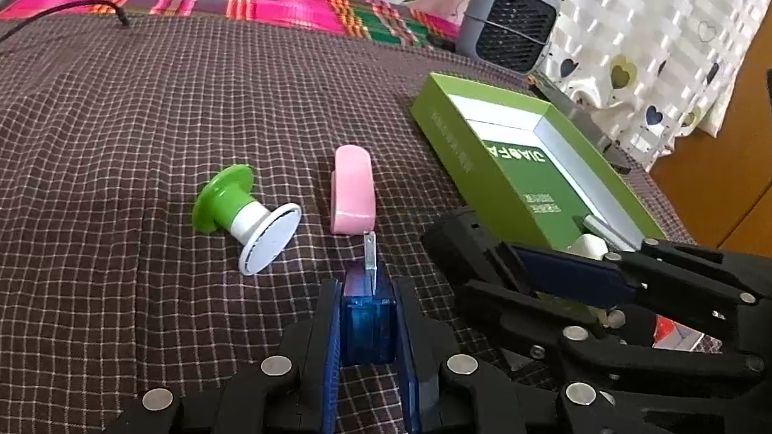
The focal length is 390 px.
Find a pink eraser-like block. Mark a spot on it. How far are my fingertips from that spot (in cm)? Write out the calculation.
Where the fingertips would meet: at (361, 290), depth ≈ 13.1 cm
Pink eraser-like block: at (355, 209), depth ≈ 16.7 cm
Ahead = object depth - fingertip depth = 16.7 - 13.1 = 3.6 cm
Right of the fingertips ≈ -0.3 cm
Down from the fingertips ≈ -2.6 cm
Straight-line distance = √(ahead² + right² + down²) = √(3.6² + (-0.3)² + (-2.6)²) = 4.5 cm
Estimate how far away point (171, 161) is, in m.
0.18
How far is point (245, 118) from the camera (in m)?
0.22
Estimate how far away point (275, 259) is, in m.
0.16
